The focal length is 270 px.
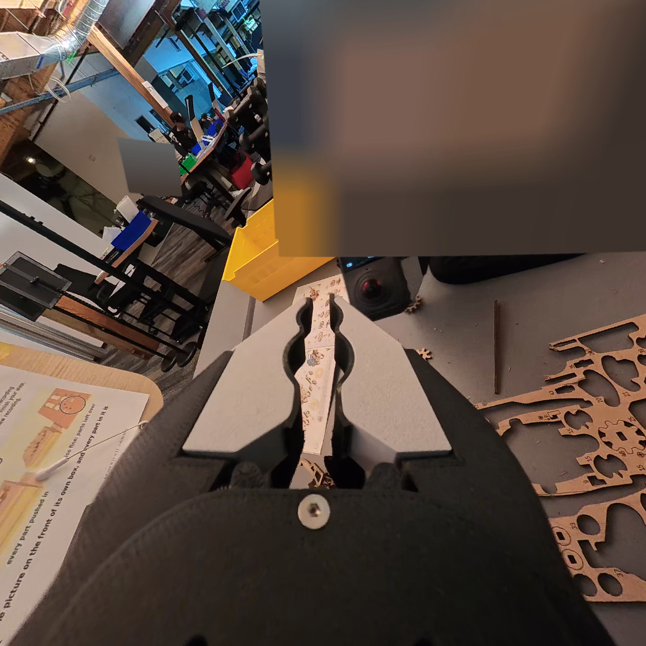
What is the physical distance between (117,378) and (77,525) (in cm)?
15.9

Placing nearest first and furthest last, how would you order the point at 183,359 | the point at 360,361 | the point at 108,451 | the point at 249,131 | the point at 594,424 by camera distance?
the point at 360,361, the point at 594,424, the point at 108,451, the point at 249,131, the point at 183,359

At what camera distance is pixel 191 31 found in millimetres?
4577

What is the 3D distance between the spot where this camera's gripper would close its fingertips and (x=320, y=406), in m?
0.25

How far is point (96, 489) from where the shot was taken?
11.20 inches

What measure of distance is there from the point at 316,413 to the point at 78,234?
241.36 inches

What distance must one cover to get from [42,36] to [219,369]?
6.59m

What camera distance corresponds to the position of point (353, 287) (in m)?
0.21

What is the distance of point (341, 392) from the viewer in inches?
3.13

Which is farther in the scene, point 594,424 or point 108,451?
point 108,451

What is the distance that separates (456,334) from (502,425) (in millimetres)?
107

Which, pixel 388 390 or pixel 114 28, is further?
pixel 114 28

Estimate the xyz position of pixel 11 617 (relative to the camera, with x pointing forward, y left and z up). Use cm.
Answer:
(21.7, 24.9, -23.6)

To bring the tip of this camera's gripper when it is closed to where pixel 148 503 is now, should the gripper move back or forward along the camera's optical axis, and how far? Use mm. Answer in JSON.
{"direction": "back", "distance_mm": 98}

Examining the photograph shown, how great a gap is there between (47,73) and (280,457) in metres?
7.55

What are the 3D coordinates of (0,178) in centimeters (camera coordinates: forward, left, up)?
(398.9, 474.1, 213.2)

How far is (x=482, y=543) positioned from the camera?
0.151ft

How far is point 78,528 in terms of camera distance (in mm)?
262

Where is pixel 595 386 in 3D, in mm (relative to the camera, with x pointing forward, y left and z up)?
(220, -221, -52)

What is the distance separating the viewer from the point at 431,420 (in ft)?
0.23

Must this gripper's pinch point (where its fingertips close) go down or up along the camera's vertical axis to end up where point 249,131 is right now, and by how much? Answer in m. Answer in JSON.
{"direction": "up", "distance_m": 0.696}

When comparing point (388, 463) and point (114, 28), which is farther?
point (114, 28)

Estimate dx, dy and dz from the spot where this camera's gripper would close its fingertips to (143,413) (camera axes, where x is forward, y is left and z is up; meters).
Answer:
(0.197, 0.231, -0.131)

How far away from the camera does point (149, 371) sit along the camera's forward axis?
105.98 inches

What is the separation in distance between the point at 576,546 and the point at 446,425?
8.48 inches

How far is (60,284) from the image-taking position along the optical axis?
5.944 ft

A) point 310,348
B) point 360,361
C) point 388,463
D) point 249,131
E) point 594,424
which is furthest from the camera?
point 249,131
